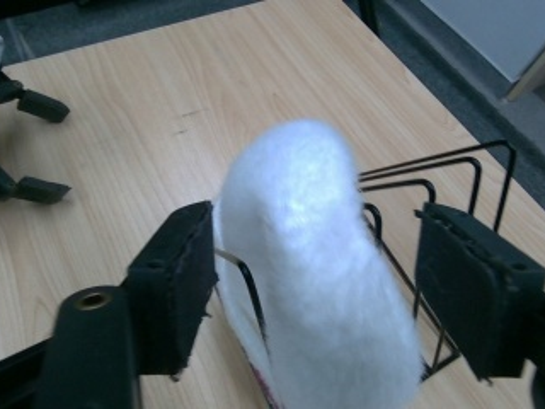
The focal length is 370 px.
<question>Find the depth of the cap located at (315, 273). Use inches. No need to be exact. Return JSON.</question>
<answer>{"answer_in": 5}</answer>
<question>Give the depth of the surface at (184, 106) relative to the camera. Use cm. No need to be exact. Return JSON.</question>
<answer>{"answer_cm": 41}</answer>
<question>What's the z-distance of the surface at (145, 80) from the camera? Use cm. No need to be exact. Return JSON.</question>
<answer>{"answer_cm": 43}</answer>
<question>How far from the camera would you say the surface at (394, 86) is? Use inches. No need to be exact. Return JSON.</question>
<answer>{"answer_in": 18}</answer>
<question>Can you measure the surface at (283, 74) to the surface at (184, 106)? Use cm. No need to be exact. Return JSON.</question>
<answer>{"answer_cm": 13}</answer>
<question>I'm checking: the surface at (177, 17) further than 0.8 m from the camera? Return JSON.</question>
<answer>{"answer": true}</answer>
